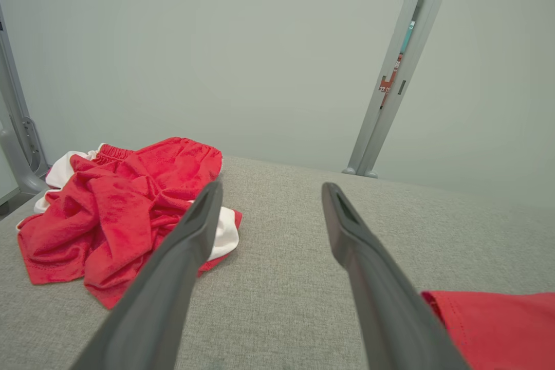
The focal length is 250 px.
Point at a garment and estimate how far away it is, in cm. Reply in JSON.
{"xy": [118, 206], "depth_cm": 21.6}
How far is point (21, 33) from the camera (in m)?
0.62
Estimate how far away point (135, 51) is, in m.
0.62
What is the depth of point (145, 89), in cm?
66.8
